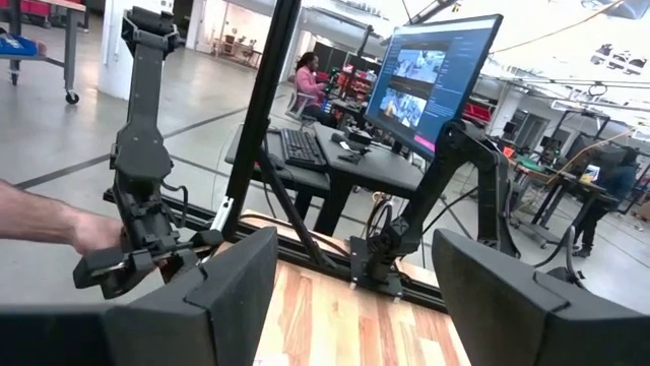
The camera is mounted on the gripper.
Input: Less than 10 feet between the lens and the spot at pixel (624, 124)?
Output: no
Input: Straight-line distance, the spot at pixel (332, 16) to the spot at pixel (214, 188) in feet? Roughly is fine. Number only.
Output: 12
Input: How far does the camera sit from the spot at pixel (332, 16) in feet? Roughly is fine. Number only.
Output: 17
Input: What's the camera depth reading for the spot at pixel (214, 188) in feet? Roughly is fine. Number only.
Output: 9
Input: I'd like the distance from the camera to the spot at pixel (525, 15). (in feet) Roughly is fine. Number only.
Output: 14
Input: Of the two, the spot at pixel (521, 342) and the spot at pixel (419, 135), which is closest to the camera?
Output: spot at pixel (521, 342)
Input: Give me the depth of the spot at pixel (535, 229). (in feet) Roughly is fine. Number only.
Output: 15
